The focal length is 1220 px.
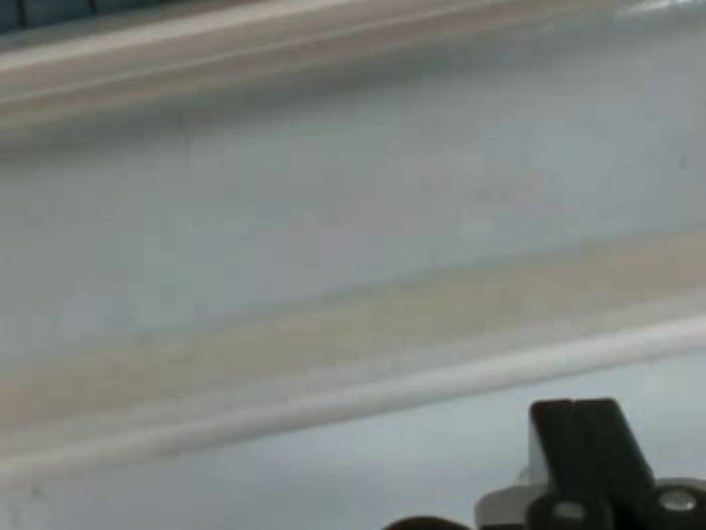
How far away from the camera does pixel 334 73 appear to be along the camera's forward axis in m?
0.417

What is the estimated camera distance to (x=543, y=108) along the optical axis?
405mm

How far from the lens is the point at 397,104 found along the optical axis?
0.411 metres

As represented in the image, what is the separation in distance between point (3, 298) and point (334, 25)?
0.464ft

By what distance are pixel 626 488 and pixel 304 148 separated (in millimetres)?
269

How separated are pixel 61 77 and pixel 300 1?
0.084 meters

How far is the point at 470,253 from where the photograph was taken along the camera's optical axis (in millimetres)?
387

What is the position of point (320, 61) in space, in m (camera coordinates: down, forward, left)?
(-0.069, 0.418, 0.011)

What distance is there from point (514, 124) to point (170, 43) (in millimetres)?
117

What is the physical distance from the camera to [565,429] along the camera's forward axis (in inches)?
6.85

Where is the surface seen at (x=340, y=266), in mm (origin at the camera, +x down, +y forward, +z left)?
(0, 392, 4)

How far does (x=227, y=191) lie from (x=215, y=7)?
0.062m

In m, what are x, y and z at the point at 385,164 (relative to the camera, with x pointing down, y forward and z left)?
(-0.033, 0.403, -0.011)

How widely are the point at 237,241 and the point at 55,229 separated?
6.1 centimetres

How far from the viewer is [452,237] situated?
39.1 centimetres

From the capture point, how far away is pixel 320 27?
417mm

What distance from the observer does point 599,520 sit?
14.1 centimetres

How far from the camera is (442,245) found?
0.390 meters
